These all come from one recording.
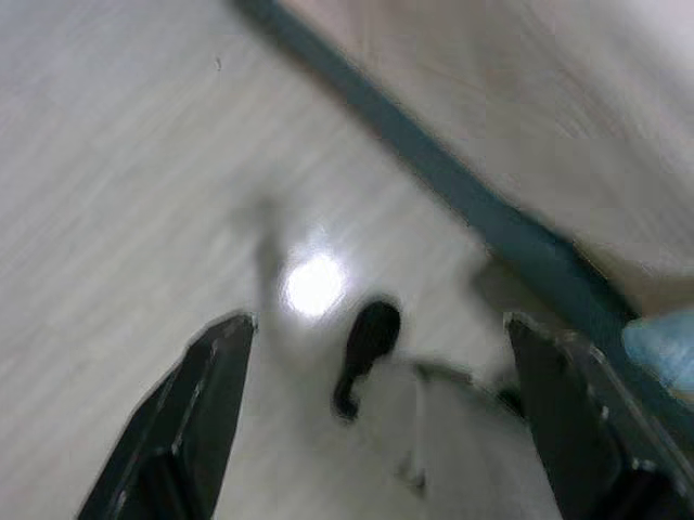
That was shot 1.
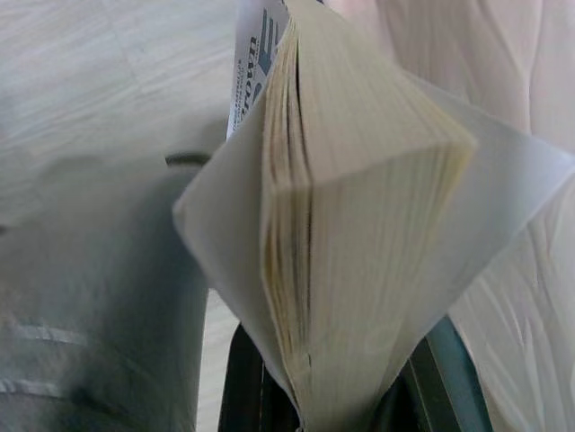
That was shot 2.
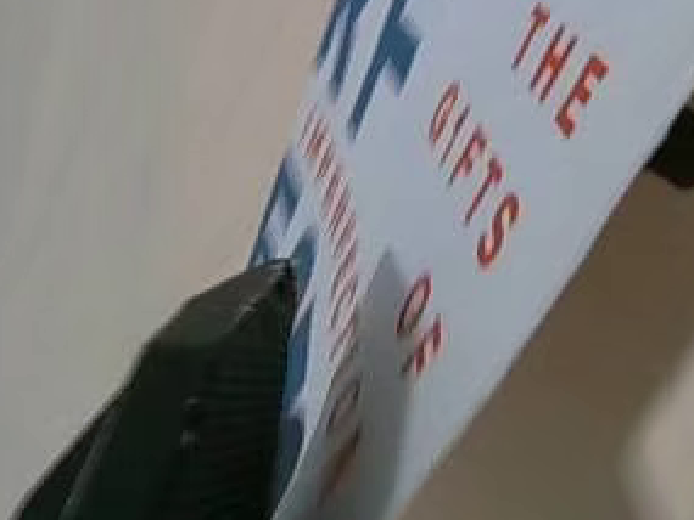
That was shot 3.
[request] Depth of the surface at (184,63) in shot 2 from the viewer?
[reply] Roughly 60.9 centimetres from the viewpoint.
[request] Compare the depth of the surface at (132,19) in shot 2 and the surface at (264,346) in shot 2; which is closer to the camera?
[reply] The surface at (264,346) in shot 2 is closer.
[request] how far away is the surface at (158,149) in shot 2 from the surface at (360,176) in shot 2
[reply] Close to 63.4 centimetres.
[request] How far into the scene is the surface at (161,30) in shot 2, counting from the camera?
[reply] 59.4 centimetres.
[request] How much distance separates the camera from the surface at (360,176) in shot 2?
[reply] Approximately 5.8 centimetres.
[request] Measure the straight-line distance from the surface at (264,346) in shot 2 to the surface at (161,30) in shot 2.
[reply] Best guess: 64.8 centimetres.
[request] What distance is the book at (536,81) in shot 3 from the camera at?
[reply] 8.8 centimetres from the camera.
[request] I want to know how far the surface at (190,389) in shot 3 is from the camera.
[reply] The camera is 8.4 centimetres from the surface at (190,389) in shot 3.
